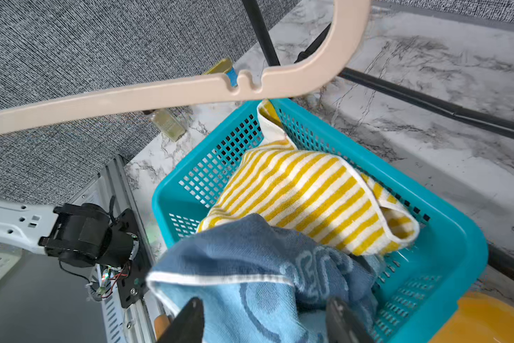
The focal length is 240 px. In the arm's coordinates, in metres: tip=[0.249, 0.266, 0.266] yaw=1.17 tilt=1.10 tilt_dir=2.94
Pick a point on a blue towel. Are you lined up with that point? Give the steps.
Blue towel: at (257, 262)
Spot straight below the gripper: (341, 338)
Gap right in the picture ~ -0.047 m
Gap up in the picture ~ 0.050 m
Picture right, in the arm's axes = (cos(yaw), sin(yaw)) = (cos(1.17), sin(1.17)) = (0.390, 0.921)
Picture up, in the arm's axes = (-sin(yaw), cos(yaw)) = (-0.921, 0.390)
Move = gap right * picture right + gap up * picture up = -0.047 * (0.390, 0.921) + 0.050 * (-0.921, 0.390) = (-0.064, -0.024) m
New position = tip + move = (0.249, 0.266) + (-0.064, -0.024) = (0.185, 0.242) m
Length of the move = sqrt((-0.064)**2 + (-0.024)**2) = 0.068 m
Lined up (within 0.02 m)? 0.068 >= 0.02, so no
